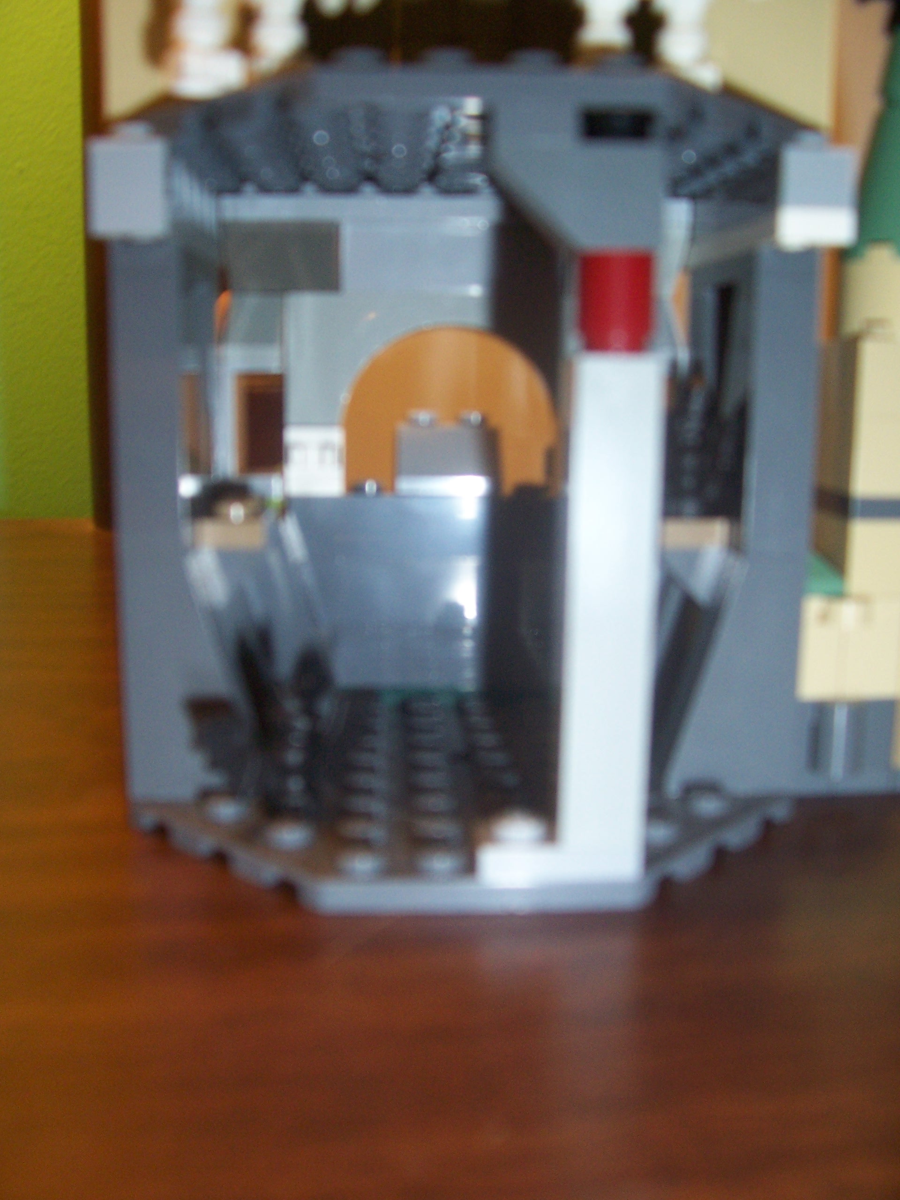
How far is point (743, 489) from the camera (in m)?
0.137
